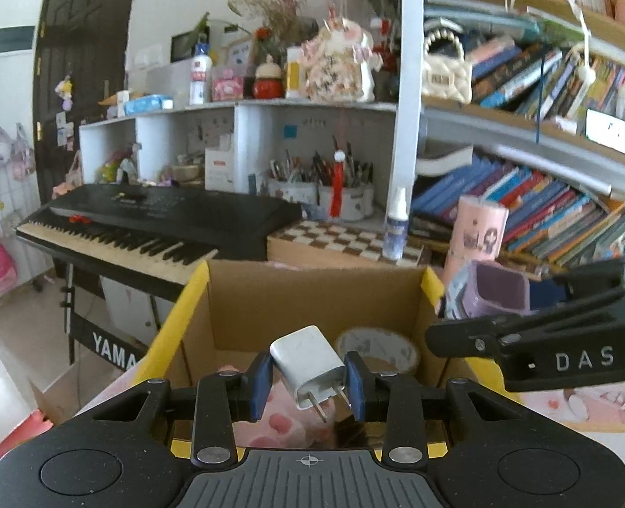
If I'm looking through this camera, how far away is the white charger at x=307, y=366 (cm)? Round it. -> 13 cm.
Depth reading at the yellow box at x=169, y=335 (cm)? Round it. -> 21 cm.
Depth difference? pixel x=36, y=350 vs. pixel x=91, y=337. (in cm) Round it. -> 29 cm.
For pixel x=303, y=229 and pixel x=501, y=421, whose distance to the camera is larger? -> Pixel x=303, y=229.
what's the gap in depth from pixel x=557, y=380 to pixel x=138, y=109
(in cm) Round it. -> 81 cm.
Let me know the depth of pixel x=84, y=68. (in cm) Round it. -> 120 cm.
